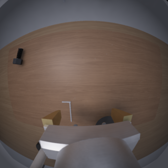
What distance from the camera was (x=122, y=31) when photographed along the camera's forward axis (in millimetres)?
177

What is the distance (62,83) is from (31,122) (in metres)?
0.197

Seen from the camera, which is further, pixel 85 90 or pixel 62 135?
pixel 85 90

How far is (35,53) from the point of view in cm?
18.7

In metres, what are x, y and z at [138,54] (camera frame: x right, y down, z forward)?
(0.170, -0.095, 0.182)

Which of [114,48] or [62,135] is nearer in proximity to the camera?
[62,135]

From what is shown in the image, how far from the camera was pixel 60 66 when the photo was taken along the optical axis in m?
0.191

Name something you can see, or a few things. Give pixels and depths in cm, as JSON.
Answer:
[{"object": "hex key", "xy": [70, 108], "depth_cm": 19.8}, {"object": "bolt", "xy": [18, 56], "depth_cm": 16.6}]

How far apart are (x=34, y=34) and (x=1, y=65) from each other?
22.2cm

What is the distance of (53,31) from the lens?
0.180 m

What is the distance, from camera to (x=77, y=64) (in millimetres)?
190

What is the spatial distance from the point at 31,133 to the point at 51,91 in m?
0.228

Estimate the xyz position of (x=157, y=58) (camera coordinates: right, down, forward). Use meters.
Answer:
(0.278, -0.100, 0.180)

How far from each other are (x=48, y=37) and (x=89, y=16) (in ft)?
3.456

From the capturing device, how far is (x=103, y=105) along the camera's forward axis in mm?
200

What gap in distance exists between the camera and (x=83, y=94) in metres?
0.197

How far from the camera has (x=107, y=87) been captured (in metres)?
0.195
